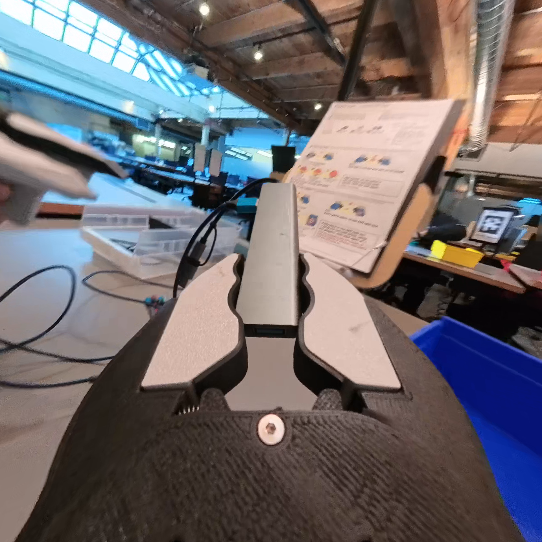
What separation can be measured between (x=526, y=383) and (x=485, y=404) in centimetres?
5.3

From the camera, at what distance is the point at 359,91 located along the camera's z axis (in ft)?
16.131

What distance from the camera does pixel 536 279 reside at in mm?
1191

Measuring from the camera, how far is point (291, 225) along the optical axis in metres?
0.138

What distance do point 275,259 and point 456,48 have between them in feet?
14.037

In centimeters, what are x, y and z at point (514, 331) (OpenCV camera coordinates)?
(178.0, 44.5, 166.4)

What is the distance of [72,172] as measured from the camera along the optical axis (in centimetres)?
17.2

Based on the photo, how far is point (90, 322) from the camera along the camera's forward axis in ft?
1.011

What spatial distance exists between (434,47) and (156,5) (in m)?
4.539

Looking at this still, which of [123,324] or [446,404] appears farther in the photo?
[123,324]

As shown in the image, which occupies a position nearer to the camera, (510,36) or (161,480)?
(161,480)

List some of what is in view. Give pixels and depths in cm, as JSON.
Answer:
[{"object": "teal plug", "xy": [246, 204], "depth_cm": 17.5}, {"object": "grey hub", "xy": [271, 255], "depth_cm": 11.9}]

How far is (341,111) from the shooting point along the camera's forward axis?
0.610m

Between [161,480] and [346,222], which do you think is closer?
[161,480]

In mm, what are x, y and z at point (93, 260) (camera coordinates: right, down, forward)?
(-369, -21, 473)

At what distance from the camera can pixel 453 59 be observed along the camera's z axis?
2884 millimetres

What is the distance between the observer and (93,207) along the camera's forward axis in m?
0.496

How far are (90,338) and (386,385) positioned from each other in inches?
13.43
